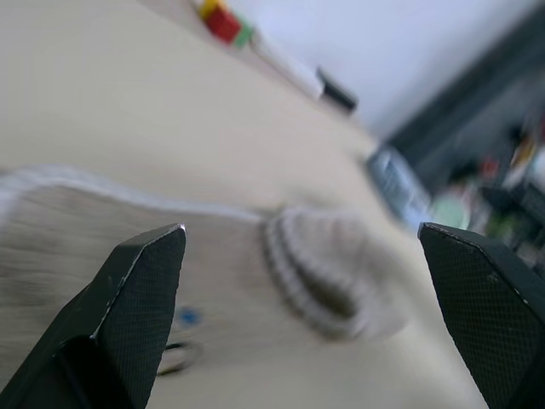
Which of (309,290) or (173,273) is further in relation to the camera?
(309,290)

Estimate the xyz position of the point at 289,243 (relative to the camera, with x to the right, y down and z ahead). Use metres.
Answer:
(0.013, 0.030, 0.263)

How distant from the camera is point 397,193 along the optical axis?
0.60m

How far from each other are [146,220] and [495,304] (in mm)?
173

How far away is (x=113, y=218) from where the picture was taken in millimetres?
178

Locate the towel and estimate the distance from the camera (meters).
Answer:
(324, 280), 0.240 meters

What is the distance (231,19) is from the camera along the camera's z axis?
0.58 m

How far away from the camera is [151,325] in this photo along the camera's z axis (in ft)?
0.24

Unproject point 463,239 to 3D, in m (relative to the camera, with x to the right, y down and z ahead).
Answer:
(0.046, 0.008, 0.080)

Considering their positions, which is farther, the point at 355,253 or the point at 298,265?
the point at 355,253

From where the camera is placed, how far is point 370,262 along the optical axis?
0.32 m

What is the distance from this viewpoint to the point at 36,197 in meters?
0.16

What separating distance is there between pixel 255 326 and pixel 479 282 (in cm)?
15.3

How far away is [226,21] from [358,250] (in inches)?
18.37

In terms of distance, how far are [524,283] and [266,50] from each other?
0.72m

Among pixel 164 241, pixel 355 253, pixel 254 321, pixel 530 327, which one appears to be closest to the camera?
pixel 530 327

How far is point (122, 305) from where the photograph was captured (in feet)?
0.20

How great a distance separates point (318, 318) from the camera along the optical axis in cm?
23.1
